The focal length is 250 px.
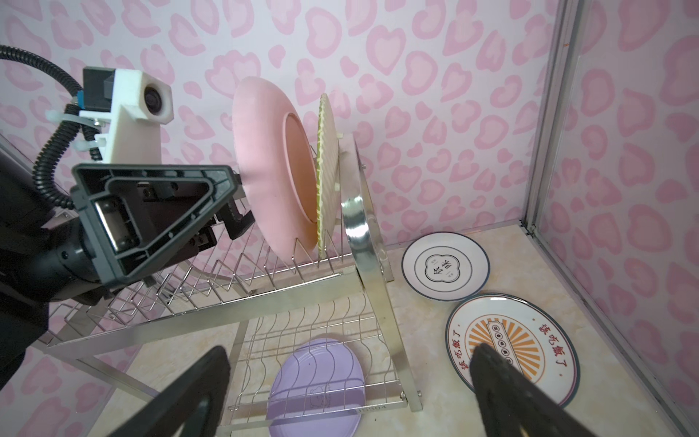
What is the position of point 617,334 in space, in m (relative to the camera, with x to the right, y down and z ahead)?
(0.509, 0.202, 0.458)

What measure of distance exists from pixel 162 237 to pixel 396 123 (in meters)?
0.495

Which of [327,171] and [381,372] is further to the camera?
[381,372]

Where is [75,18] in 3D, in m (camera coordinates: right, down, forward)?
(-0.504, -0.349, 0.452)

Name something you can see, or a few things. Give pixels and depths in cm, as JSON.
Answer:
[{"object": "lilac plate", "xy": [318, 381], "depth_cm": 50.1}, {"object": "pink plate", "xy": [265, 170], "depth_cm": 19.6}, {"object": "steel dish rack", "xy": [363, 211], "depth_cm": 21.1}, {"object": "wicker plate", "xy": [327, 170], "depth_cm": 22.4}]

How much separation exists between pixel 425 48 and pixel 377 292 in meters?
0.443

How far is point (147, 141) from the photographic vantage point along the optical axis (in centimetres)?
19.7

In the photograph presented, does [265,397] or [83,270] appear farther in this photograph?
[265,397]

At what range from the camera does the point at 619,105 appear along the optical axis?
380 mm

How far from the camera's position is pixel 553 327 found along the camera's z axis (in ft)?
1.428

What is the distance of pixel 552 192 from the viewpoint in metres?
0.571

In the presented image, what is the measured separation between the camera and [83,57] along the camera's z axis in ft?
1.602

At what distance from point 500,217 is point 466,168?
0.632 ft

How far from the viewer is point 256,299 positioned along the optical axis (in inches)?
9.06

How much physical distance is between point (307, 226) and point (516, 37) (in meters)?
0.505

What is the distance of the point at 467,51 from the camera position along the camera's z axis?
0.454m

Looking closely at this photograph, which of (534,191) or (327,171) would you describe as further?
(534,191)

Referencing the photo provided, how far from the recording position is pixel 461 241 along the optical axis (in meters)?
0.628
